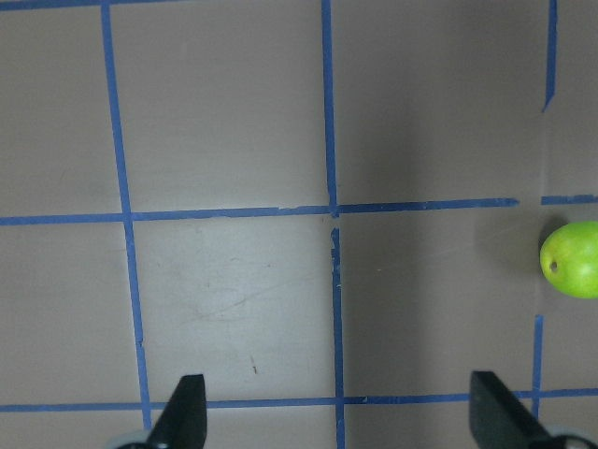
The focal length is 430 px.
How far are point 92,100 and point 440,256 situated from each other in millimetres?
432

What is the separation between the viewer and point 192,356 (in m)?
0.526

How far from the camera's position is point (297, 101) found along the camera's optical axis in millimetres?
480

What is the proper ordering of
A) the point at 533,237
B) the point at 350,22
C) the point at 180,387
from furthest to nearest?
the point at 533,237, the point at 350,22, the point at 180,387

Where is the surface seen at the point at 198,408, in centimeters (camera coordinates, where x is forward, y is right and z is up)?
(13.6, -3.2, -5.7)

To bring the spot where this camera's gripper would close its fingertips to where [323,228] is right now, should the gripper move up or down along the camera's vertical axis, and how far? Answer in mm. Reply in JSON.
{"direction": "up", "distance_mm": 55}

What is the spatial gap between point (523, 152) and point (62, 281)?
0.554m

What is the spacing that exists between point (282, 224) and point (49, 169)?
0.899 ft

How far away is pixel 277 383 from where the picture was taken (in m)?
0.530

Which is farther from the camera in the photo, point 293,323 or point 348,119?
point 293,323

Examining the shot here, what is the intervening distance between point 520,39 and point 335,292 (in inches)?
13.58

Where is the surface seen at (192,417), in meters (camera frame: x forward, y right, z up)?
(0.129, -0.033, -0.057)

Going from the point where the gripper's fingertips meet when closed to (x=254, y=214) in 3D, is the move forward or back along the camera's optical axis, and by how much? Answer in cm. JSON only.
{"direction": "forward", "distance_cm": 33.9}

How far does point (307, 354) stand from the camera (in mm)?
524

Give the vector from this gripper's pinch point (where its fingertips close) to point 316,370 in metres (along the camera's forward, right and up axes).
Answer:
(0.367, 0.006, -0.118)

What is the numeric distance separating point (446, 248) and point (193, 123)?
32.1 centimetres

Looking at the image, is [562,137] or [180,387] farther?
[562,137]

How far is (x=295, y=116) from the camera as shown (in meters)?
0.483

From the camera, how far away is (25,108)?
19.07 inches

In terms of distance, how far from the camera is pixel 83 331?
0.523 m

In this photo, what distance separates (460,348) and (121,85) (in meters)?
0.495

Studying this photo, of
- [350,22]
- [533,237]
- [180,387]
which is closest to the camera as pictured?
[180,387]

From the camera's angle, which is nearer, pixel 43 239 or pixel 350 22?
pixel 350 22

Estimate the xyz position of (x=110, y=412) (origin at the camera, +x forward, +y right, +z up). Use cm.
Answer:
(53.9, -23.8, -23.1)

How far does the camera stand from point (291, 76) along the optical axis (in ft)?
1.562

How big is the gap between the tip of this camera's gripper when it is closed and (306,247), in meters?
0.346

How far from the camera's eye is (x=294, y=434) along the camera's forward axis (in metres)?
0.540
